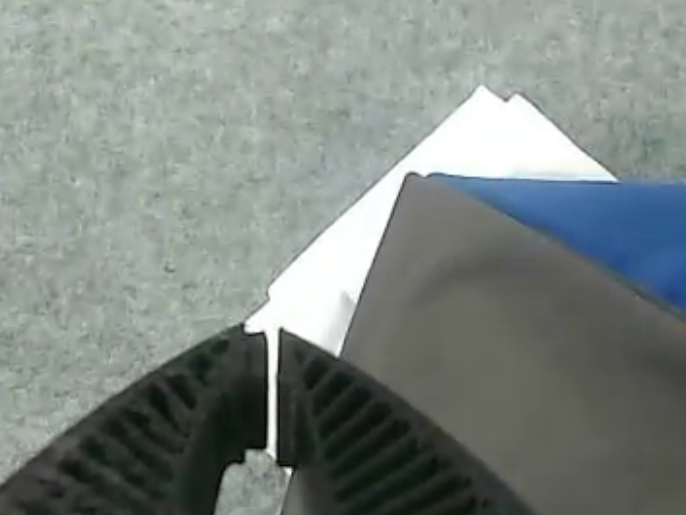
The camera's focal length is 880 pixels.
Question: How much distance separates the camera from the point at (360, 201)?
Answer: 0.297 metres

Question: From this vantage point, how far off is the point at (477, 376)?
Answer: 0.257 metres

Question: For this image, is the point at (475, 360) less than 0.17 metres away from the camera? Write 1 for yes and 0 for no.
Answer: 0

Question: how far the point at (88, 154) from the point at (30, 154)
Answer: 0.019 metres

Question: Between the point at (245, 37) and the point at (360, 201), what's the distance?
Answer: 0.070 metres

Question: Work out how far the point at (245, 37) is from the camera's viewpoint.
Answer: 0.303 metres

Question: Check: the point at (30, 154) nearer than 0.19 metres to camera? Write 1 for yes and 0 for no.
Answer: 0

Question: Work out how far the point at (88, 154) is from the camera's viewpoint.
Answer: 0.294 metres

